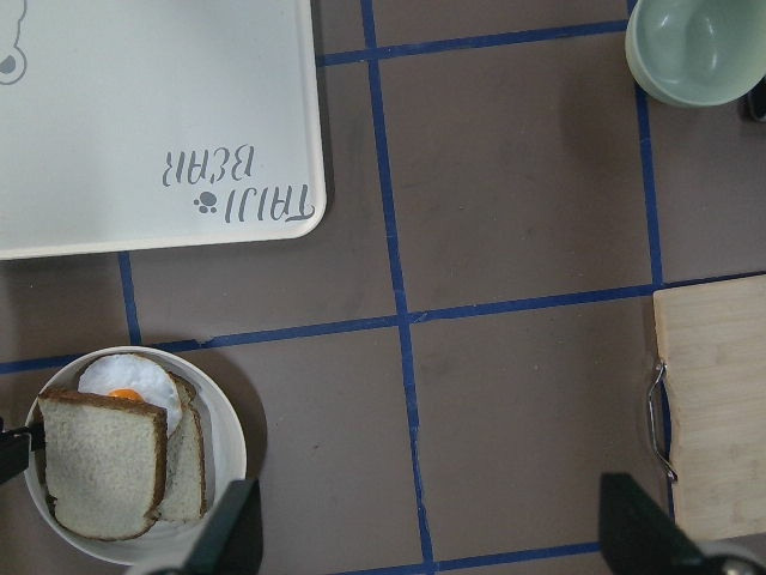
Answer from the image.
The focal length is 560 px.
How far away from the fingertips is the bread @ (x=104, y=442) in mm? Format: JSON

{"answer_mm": 410}

